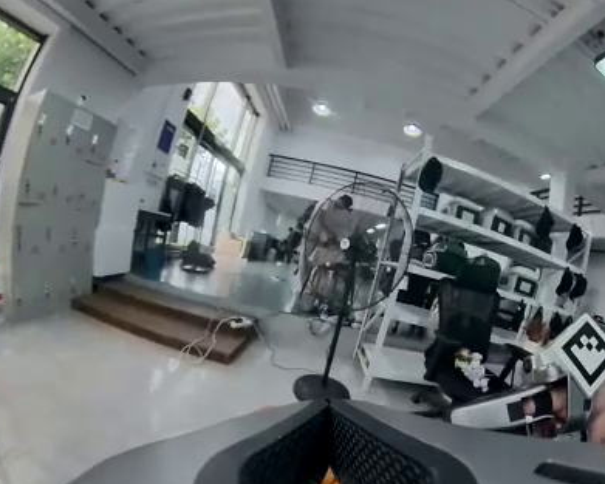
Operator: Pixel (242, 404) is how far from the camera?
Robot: 119.9 centimeters
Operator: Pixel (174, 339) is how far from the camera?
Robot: 165.5 centimeters
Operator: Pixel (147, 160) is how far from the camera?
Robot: 317.2 centimeters
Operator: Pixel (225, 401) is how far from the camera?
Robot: 119.1 centimeters
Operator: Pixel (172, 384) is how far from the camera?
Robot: 123.6 centimeters
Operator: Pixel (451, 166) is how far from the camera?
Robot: 153.5 centimeters
